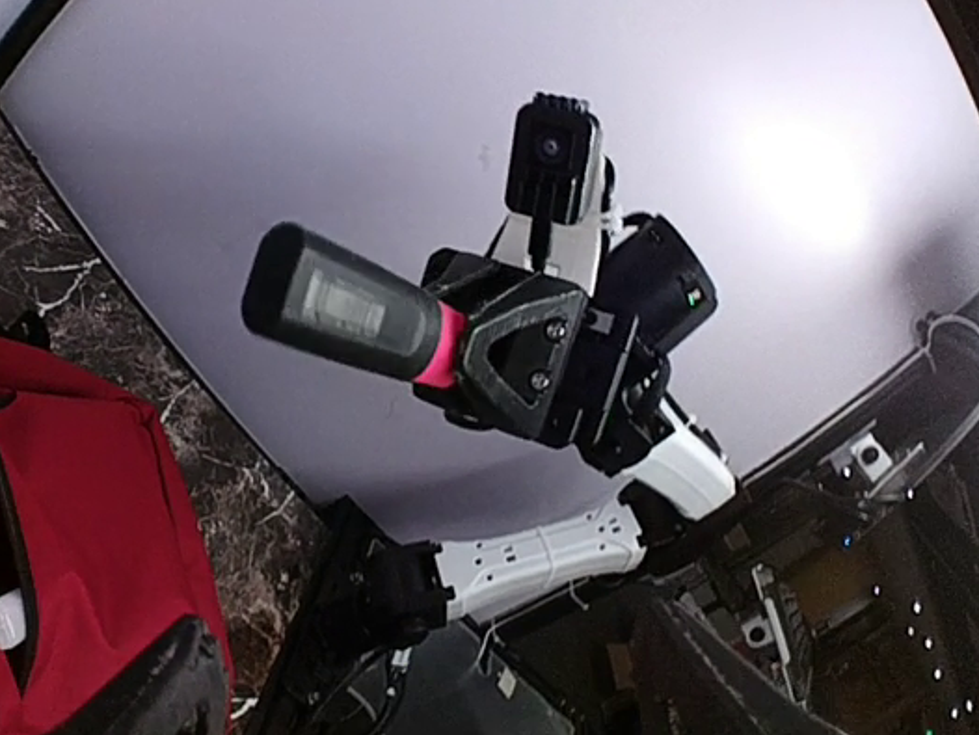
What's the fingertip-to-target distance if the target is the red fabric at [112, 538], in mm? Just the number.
329

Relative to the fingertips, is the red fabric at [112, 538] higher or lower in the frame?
higher

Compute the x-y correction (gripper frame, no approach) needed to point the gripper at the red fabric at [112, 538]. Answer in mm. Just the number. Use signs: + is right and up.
[-192, -184]

